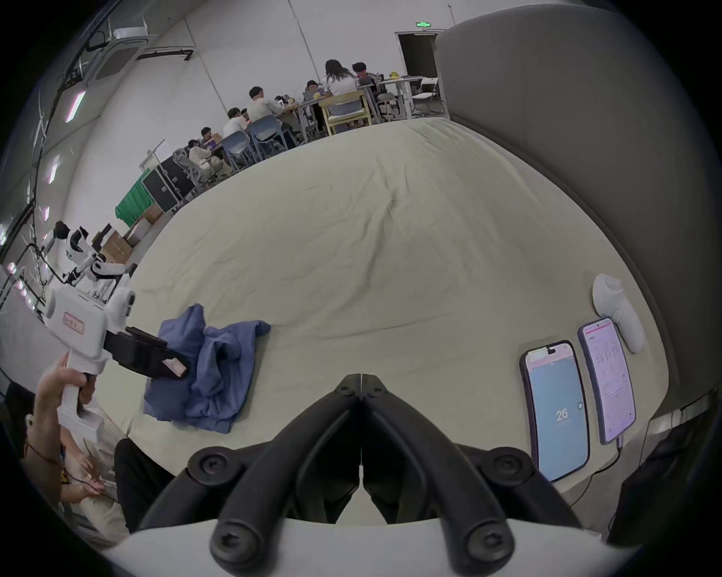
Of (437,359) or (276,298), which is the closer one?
(437,359)

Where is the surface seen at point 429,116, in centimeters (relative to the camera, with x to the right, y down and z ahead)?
(126.9, -318.4, 297.5)

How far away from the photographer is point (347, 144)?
81.0 cm

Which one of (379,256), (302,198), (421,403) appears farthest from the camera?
(302,198)

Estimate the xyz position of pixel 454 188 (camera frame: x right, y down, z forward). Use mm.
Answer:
(207, -221, 411)

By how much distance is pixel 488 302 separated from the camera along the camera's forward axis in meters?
0.246

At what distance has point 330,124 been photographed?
7.030ft

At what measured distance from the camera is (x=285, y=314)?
316mm

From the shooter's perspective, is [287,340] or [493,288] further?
[287,340]

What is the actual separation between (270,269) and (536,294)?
0.450m

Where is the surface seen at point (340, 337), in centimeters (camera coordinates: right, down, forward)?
(-2.6, 6.3, 27.1)

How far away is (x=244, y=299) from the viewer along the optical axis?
0.362 m

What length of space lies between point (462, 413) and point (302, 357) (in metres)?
0.204

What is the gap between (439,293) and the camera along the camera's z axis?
0.900 ft

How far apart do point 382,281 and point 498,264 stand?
17.8 centimetres

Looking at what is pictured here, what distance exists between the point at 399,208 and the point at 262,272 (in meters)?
0.301

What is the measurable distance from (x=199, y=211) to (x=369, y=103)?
8.724 ft

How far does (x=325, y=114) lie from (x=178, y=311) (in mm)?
2811

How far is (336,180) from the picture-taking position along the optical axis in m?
0.569

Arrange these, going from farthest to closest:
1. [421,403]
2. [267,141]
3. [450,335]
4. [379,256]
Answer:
[267,141] → [379,256] → [450,335] → [421,403]

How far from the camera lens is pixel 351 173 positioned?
0.574 metres

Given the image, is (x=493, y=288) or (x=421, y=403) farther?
(x=493, y=288)

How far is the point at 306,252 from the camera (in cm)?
39.4
